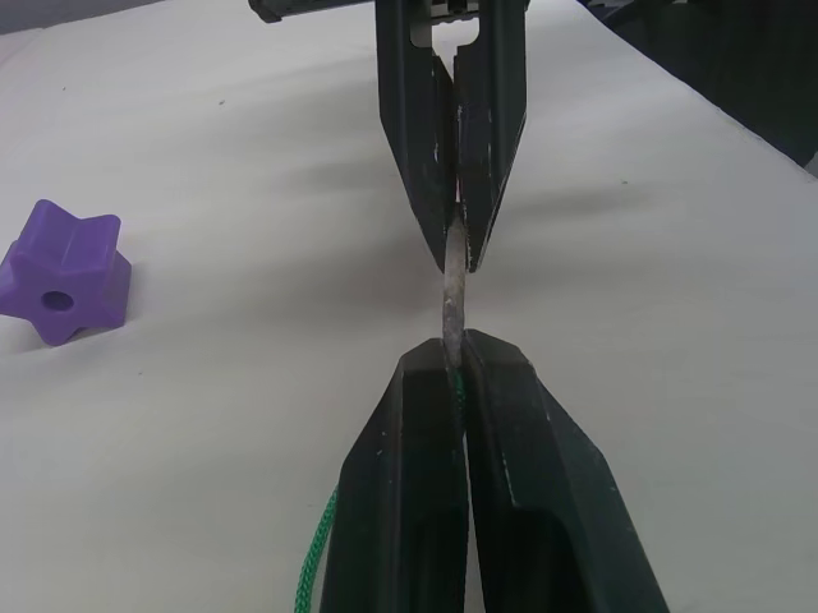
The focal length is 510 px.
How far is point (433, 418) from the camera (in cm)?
6.9
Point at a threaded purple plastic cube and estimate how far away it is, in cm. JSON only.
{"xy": [64, 273], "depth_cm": 14.0}
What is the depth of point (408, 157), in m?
0.103
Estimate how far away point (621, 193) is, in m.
0.157
